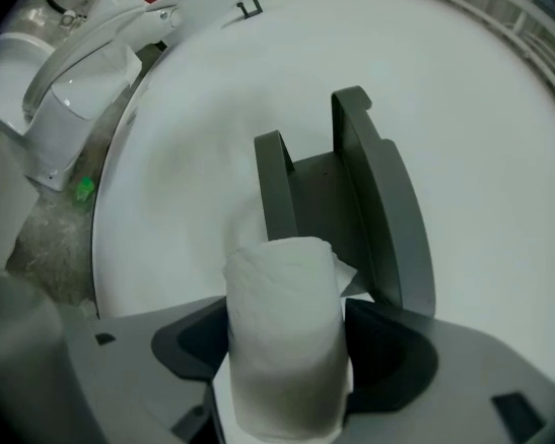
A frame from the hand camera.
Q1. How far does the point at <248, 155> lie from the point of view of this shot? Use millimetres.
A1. 222 mm

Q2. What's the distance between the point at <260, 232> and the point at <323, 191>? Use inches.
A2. 3.7 in

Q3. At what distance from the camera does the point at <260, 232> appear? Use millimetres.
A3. 200 mm

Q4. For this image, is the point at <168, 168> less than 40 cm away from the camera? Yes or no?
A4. Yes

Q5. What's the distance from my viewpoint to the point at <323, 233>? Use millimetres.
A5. 164 mm

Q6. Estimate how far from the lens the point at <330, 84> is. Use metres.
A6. 0.203 m

